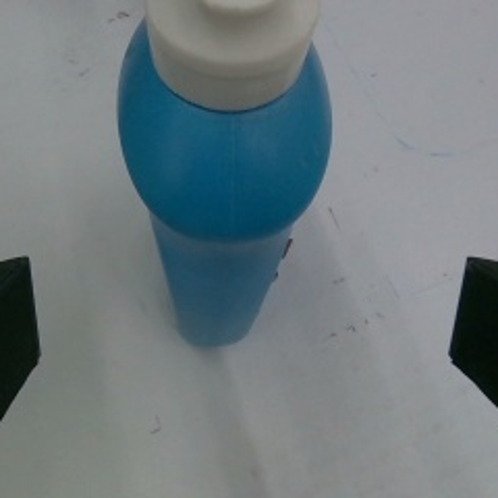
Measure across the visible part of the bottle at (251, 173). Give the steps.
True size ≈ 4.4 cm
Edges: (129, 173), (322, 173)
Size in the image = 322 - 129 = 193 px
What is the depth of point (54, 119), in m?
0.30
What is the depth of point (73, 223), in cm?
27.1
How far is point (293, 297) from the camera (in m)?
0.26
